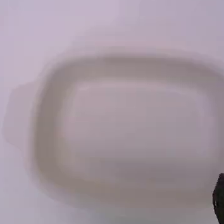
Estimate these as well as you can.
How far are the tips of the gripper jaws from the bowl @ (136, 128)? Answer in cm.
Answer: 16.4
